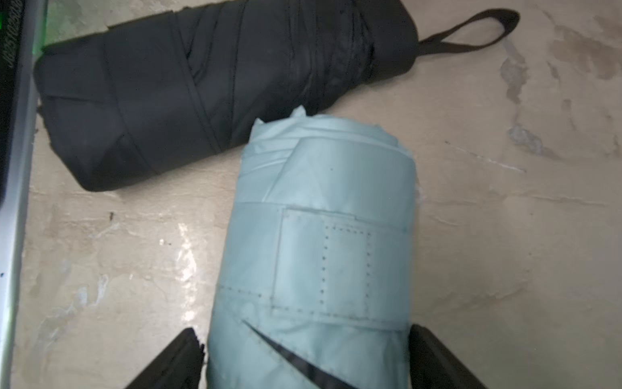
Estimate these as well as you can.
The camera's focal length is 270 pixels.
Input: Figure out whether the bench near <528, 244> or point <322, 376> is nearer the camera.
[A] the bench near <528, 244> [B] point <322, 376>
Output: B
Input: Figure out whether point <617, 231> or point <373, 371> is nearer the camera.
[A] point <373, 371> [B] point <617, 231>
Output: A
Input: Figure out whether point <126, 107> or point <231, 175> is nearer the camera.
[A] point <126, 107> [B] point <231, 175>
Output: A
